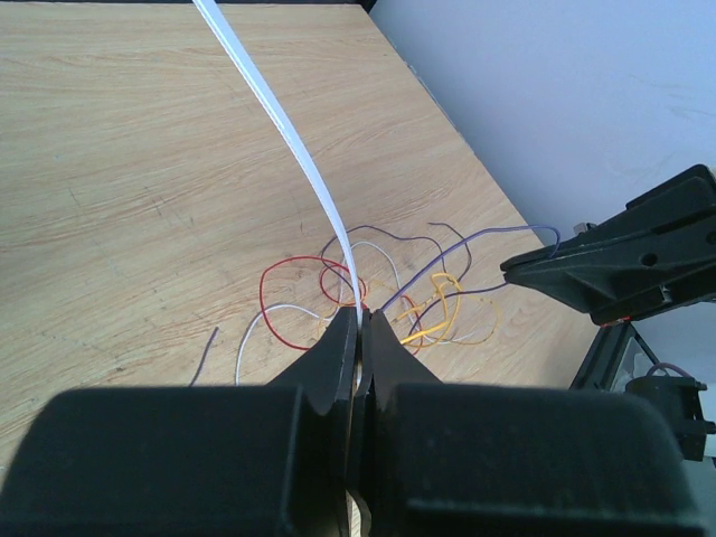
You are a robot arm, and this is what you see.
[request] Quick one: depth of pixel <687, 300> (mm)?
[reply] About 275 millimetres
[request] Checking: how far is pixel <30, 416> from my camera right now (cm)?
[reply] About 29.0 centimetres
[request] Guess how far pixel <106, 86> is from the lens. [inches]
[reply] About 17.0 inches
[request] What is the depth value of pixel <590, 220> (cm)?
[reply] About 75.7 centimetres
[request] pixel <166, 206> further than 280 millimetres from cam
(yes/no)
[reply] Yes
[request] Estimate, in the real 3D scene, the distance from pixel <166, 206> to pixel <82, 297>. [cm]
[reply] About 11.3 centimetres
